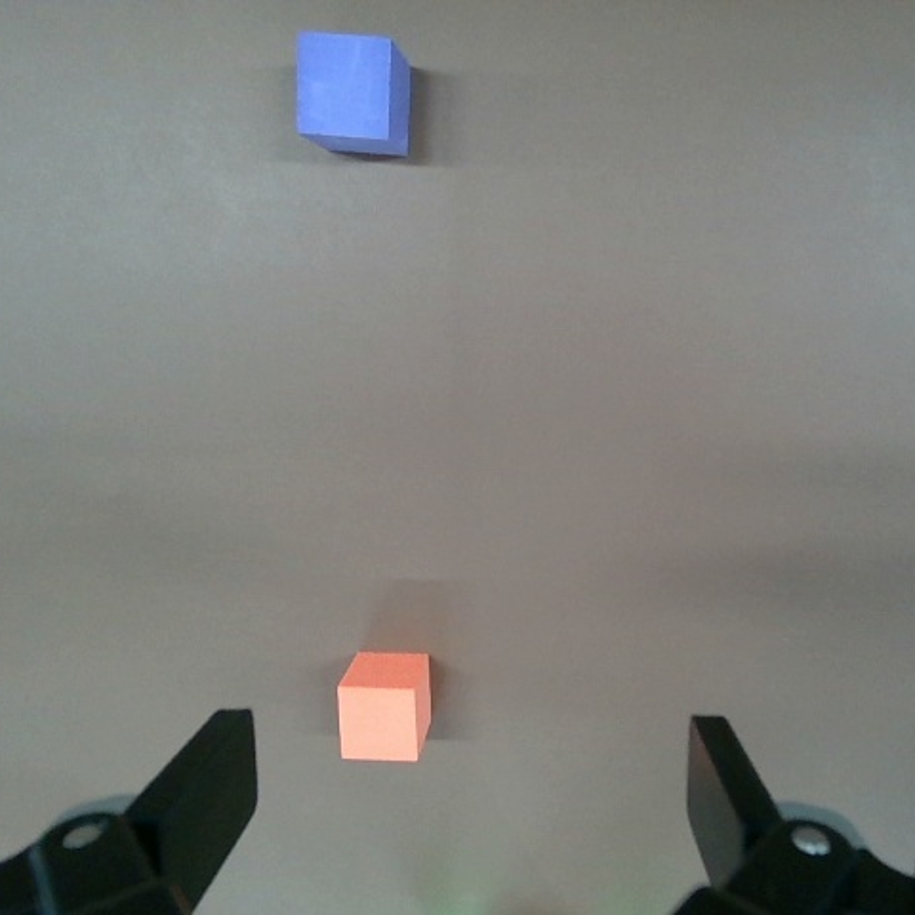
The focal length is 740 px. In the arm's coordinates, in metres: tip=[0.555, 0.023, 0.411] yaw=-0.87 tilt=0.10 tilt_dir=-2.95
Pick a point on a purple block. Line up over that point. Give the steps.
Purple block: pixel (351, 90)
Going straight down, the gripper lands at: (534, 428)
Gap right in the picture ≈ -0.111 m
Gap up in the picture ≈ 0.226 m
Picture right, in the arm's axes = (cos(yaw), sin(yaw)) = (cos(-0.87), sin(-0.87)) = (0.645, -0.764)
Picture up, in the arm's axes = (-sin(yaw), cos(yaw)) = (0.764, 0.645)
Move = gap right × picture right + gap up × picture up = -0.111 × (0.645, -0.764) + 0.226 × (0.764, 0.645) = (0.101, 0.231) m
Target = tip + move = (0.555, 0.023) + (0.101, 0.231) = (0.656, 0.254) m
Length of the move = √(0.101² + 0.231²) = 0.252 m
Lined up before moving (within 0.02 m)? 0.252 ≥ 0.02, so no
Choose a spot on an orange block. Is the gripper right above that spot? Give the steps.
Orange block: pixel (386, 704)
Going straight down, the gripper lands at: (534, 428)
Gap right in the picture ≈ -0.113 m
Gap up in the picture ≈ -0.205 m
Picture right, in the arm's axes = (cos(yaw), sin(yaw)) = (cos(-0.87), sin(-0.87)) = (0.645, -0.764)
Picture up, in the arm's axes = (-sin(yaw), cos(yaw)) = (0.764, 0.645)
Move = gap right × picture right + gap up × picture up = -0.113 × (0.645, -0.764) + (-0.205) × (0.764, 0.645) = (-0.230, -0.046) m
Target = tip + move = (0.555, 0.023) + (-0.230, -0.046) = (0.325, -0.023) m
Length of the move = √((-0.230)² + (-0.046)²) = 0.235 m
Lined up (within 0.02 m)? 0.235 ≥ 0.02, so no
